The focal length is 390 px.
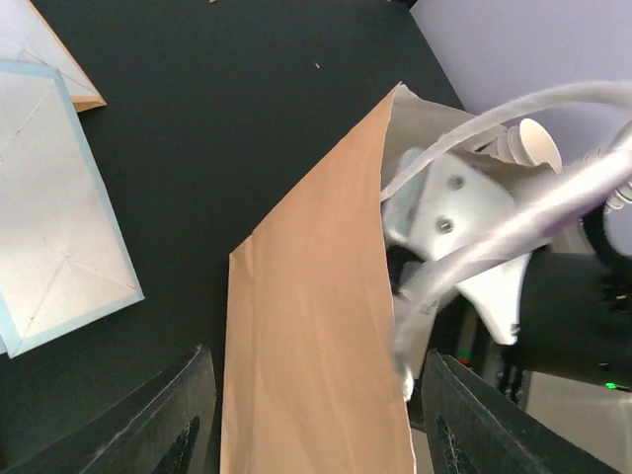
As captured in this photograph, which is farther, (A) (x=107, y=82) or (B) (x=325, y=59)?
(B) (x=325, y=59)

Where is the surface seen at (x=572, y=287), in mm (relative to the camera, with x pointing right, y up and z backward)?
(104, -20, -157)

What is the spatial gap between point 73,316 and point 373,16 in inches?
26.86

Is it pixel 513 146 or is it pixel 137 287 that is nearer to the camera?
pixel 137 287

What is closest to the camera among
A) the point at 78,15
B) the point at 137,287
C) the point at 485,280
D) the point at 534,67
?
the point at 485,280

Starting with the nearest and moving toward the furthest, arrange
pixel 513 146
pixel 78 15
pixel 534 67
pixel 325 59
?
pixel 78 15 < pixel 513 146 < pixel 325 59 < pixel 534 67

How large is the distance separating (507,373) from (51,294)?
30.1 centimetres

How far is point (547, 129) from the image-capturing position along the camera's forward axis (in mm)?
696

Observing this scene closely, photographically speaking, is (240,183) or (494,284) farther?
(240,183)

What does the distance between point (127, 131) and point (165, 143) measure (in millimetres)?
38

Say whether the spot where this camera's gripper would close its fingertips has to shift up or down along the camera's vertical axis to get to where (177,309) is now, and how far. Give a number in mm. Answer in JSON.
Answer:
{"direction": "down", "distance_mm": 32}

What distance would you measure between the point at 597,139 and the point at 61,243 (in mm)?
774

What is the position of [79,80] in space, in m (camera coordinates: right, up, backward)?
(-0.234, 0.157, -0.377)

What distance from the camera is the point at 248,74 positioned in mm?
503

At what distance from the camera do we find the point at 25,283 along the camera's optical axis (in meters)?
0.268

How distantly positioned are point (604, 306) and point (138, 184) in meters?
0.381

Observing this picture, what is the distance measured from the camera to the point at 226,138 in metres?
0.452

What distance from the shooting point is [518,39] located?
687 millimetres

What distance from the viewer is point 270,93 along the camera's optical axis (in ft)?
1.673

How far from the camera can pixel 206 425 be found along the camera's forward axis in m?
0.090

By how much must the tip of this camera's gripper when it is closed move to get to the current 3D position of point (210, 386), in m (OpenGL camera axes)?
(-0.026, -0.003, 0.002)

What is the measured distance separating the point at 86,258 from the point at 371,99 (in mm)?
470

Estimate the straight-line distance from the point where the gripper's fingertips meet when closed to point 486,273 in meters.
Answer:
0.099

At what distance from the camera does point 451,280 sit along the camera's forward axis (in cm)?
13.8

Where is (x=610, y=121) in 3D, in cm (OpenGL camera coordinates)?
(47.9, 19.2, -62.4)

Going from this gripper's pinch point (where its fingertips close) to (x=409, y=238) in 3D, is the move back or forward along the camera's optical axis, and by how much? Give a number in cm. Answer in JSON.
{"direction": "forward", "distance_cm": 4.7}

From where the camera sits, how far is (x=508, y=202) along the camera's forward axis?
0.152m
